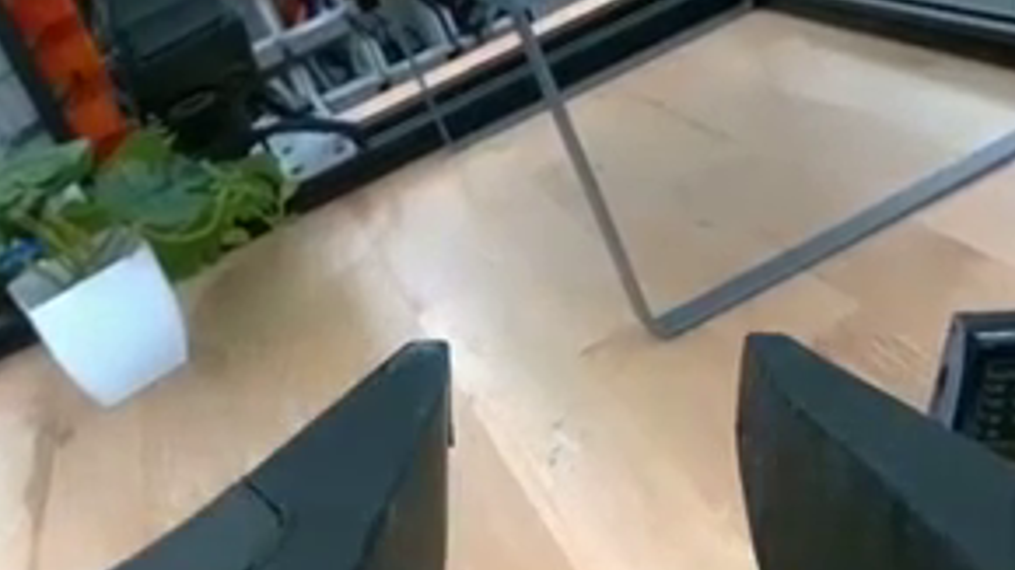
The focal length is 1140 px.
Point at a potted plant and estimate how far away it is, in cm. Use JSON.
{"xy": [68, 229], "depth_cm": 55.3}
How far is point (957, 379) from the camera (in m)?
0.339
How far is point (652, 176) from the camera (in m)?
0.583
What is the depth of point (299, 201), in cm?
73.4
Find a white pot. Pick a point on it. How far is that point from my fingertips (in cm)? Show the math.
Where the fingertips would meet: pixel (584, 383), depth ≈ 10.9 cm
White pot: pixel (106, 323), depth ≈ 56.1 cm
Ahead = object depth - fingertip depth = 56.1 - 10.9 = 45.2 cm
Right of the fingertips ≈ -19.3 cm
Down from the fingertips ≈ 4.8 cm
Straight-line distance = √(ahead² + right² + down²) = √(45.2² + (-19.3)² + 4.8²) = 49.4 cm
